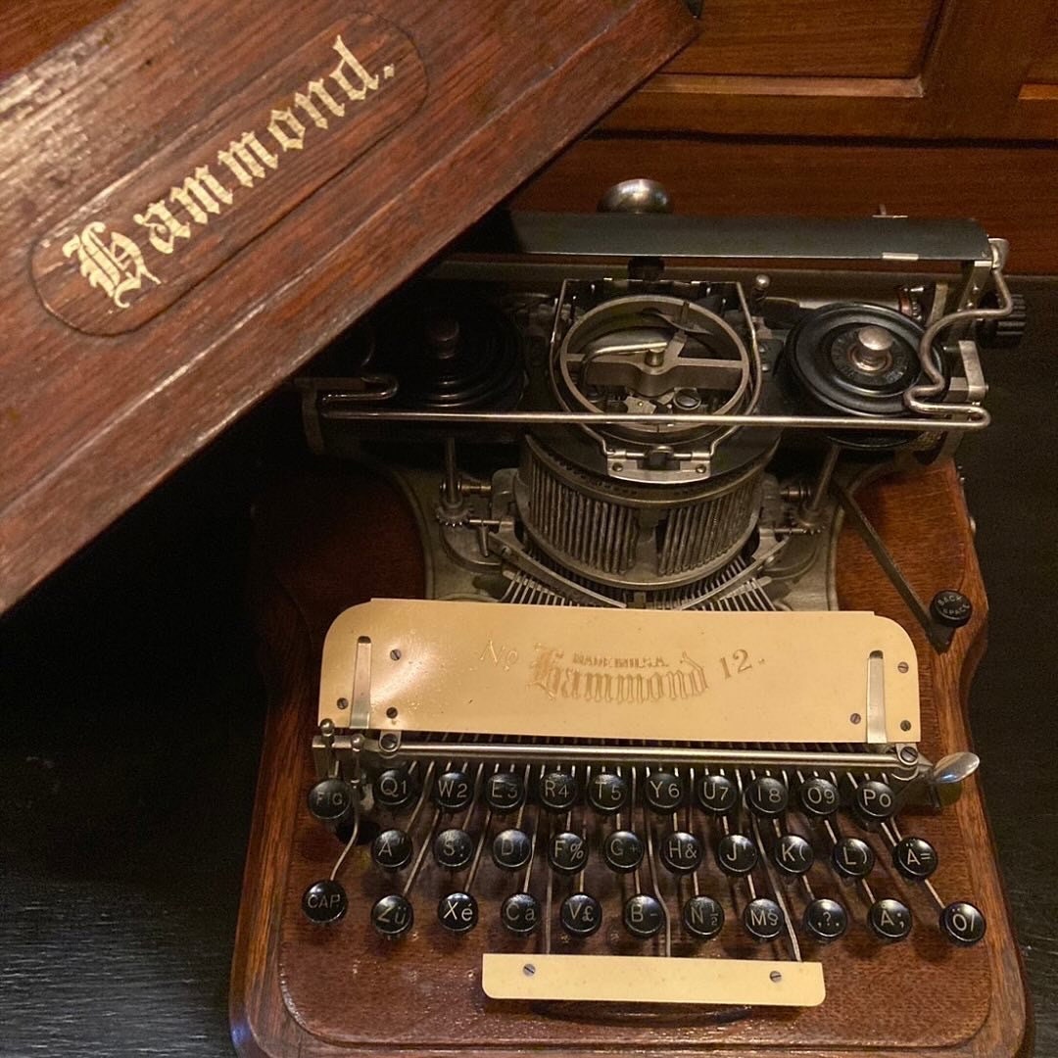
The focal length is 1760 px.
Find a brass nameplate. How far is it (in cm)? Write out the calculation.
Pixel: (620, 675)
Edges: (324, 666), (916, 684)
Apparent span = √((916 - 324)² + (684 - 666)²) = 592 px
Actual span ≈ 24.6 cm
Depth = focal length × actual span / apparent span = 1760 × 24.6 / 592 = 73.1 cm
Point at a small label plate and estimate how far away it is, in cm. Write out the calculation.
Pixel: (652, 979)
Edges: (481, 976), (824, 988)
Apparent span = √((824 - 481)² + (988 - 976)²) = 343 px
Actual span ≈ 13.6 cm
Depth = focal length × actual span / apparent span = 1760 × 13.6 / 343 = 69.8 cm
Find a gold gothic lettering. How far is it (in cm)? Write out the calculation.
Pixel: (215, 189)
Edges: (88, 278), (393, 66)
Apparent span = √((393 - 88)² + (278 - 66)²) = 371 px
Actual span ≈ 12.8 cm
Depth = focal length × actual span / apparent span = 1760 × 12.8 / 371 = 60.7 cm
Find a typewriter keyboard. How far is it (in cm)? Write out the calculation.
Pixel: (631, 857)
Edges: (334, 846), (980, 915)
Apparent span = √((980 - 334)² + (915 - 846)²) = 650 px
Actual span ≈ 26.9 cm
Depth = focal length × actual span / apparent span = 1760 × 26.9 / 650 = 72.8 cm
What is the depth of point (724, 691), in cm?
73.1
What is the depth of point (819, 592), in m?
0.799
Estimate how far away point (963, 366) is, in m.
0.738
